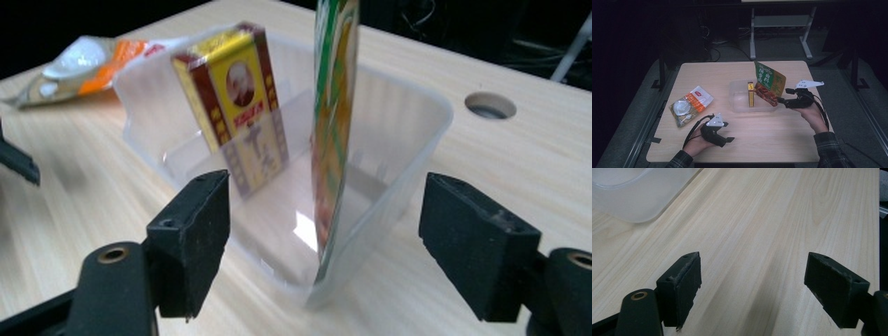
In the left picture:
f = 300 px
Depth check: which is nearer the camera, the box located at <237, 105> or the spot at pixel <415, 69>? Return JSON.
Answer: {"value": "box located at <237, 105>"}
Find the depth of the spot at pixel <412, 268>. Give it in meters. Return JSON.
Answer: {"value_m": 0.210}
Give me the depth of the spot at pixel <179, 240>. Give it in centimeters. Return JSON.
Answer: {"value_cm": 6.4}
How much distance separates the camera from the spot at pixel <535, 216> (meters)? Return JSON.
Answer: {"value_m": 0.230}
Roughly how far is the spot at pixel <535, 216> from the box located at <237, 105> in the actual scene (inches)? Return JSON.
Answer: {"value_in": 9.3}
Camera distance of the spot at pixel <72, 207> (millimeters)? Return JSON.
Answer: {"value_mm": 274}
